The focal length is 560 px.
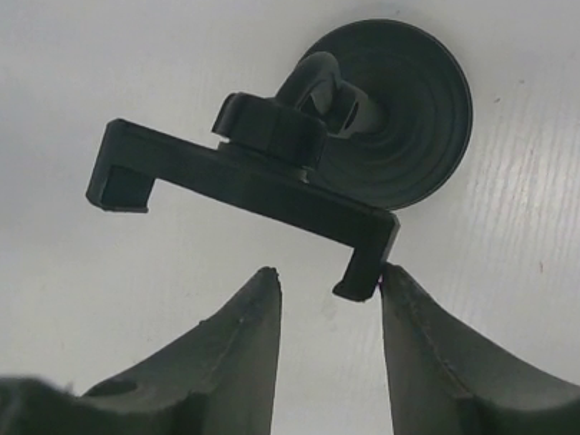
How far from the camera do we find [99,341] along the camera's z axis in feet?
1.331

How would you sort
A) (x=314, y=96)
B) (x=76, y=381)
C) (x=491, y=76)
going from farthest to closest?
(x=76, y=381) → (x=491, y=76) → (x=314, y=96)

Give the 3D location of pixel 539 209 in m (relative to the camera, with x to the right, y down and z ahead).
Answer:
(0.146, -0.005, 0.316)

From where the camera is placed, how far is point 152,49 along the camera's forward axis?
1.191ft

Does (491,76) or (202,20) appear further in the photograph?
(202,20)

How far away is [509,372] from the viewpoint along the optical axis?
0.078 m

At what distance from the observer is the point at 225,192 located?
0.447 feet

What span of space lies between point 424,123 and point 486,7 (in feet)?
0.246

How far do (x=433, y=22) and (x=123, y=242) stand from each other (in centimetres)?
24.6

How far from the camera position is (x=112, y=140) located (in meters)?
0.144

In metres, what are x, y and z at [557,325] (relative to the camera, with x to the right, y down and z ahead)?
(0.160, 0.065, 0.322)

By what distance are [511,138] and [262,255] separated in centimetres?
17.0

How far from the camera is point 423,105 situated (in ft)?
1.017

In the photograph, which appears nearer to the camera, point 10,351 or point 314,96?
point 314,96

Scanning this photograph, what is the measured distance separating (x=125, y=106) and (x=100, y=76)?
2.6cm

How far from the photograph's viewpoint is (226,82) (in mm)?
353

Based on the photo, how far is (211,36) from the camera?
0.352 m

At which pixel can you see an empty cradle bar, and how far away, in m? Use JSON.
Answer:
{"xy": [234, 178], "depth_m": 0.135}
